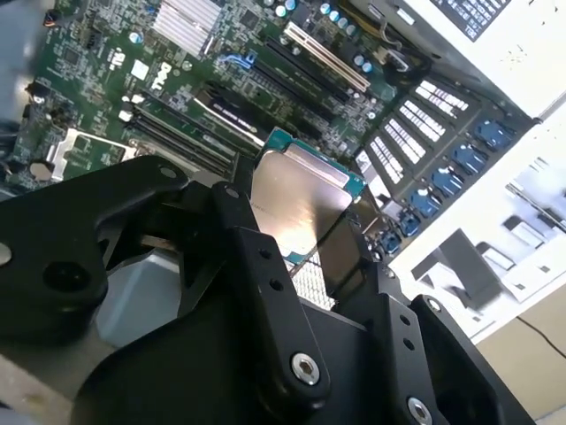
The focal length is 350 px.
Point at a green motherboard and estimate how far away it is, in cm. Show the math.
Position in the image: (117, 86)
Opposite edges: (30, 94), (396, 94)
Apparent span = 396 - 30 = 366 px
Real span ≈ 33.4 cm
Distance = focal length · real span / apparent span = 350 · 33.4 / 366 = 31.9 cm
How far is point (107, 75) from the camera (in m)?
0.311
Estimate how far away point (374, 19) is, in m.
0.267
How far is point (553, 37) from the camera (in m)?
0.167
